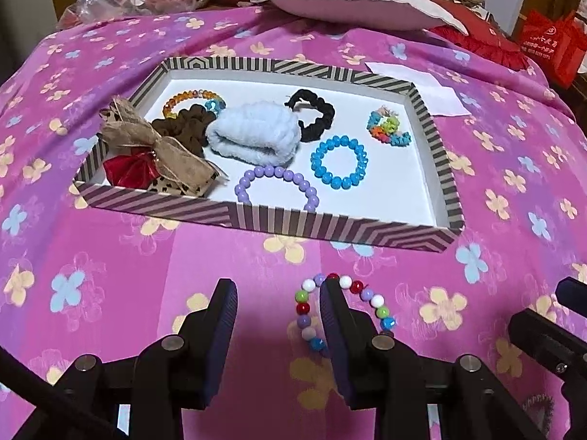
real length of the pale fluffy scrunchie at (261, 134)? 8.7 centimetres
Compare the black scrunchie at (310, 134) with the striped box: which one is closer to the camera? the striped box
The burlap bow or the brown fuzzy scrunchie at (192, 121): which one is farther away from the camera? the brown fuzzy scrunchie
